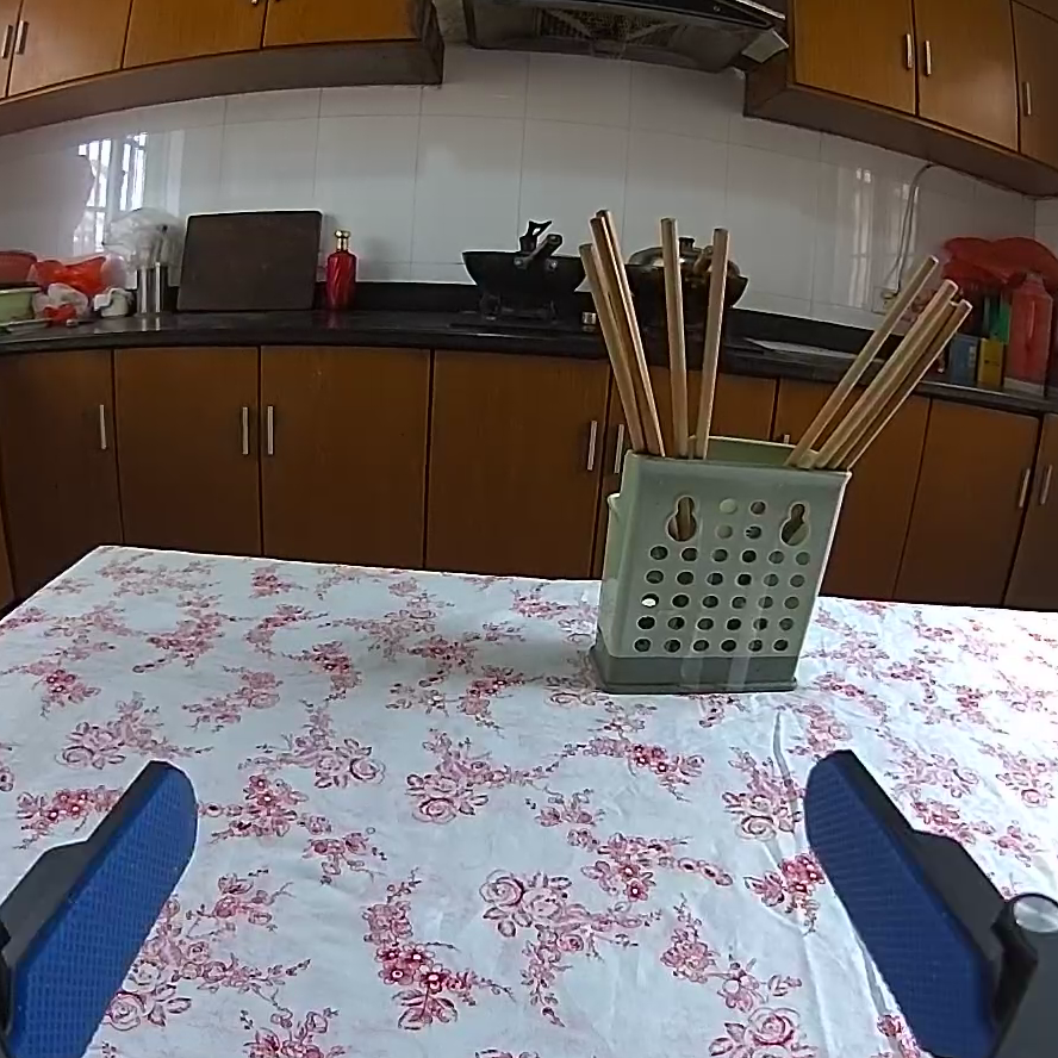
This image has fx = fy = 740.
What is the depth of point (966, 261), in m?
1.763
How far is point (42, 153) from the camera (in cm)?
176.7
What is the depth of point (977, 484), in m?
1.539
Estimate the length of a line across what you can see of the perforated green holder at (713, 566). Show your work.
Actual size ~ 15.1 cm
Edge pixels: (706, 691), (734, 439)
Size in pixels = sqrt((734 - 706)**2 + (691 - 439)**2) = 254 px
